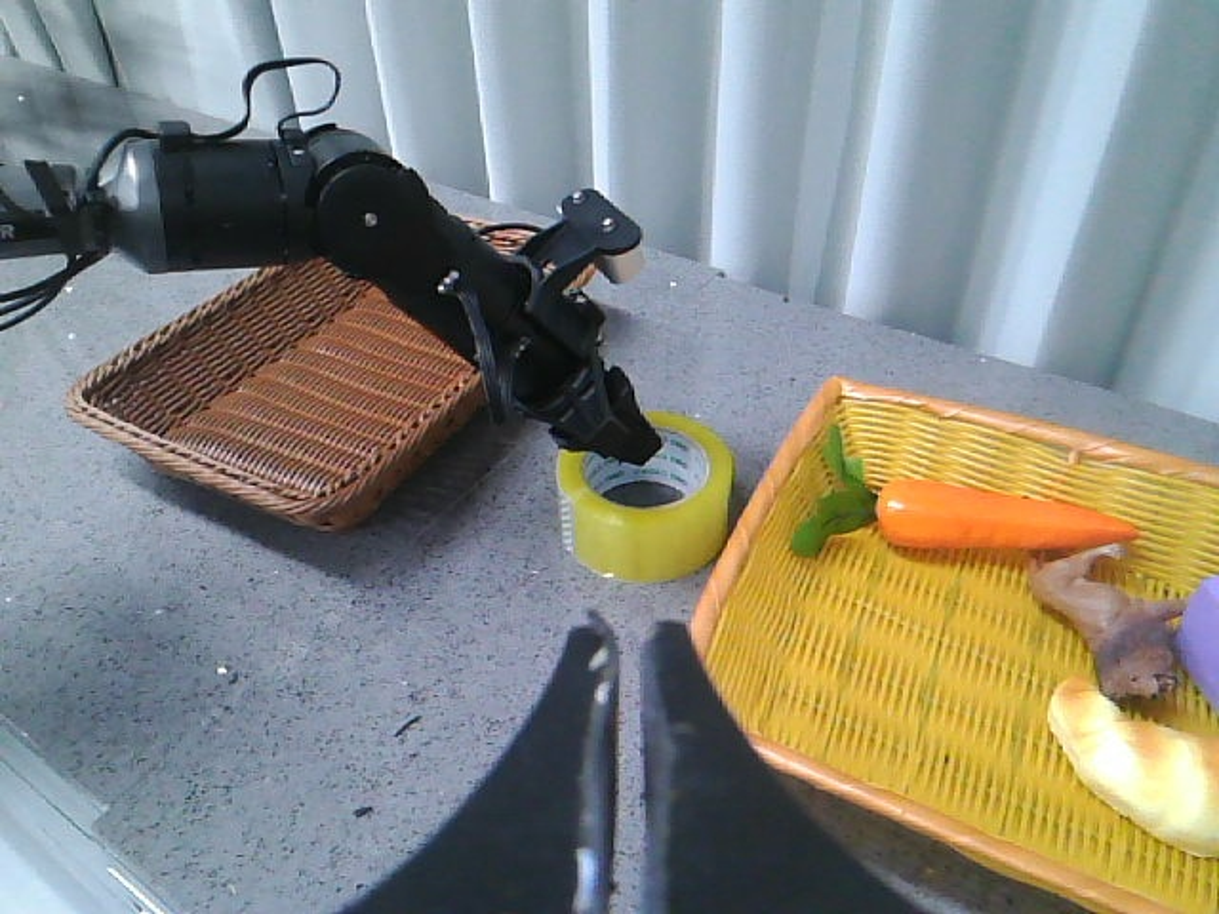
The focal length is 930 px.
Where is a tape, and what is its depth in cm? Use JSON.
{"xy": [650, 522], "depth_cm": 54.2}
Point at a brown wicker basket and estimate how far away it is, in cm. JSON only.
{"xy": [294, 395], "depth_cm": 70.6}
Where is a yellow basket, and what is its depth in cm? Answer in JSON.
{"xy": [890, 675], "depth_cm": 50.2}
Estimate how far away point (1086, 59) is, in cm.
61.2
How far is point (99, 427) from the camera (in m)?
0.600
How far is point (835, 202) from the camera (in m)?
0.788
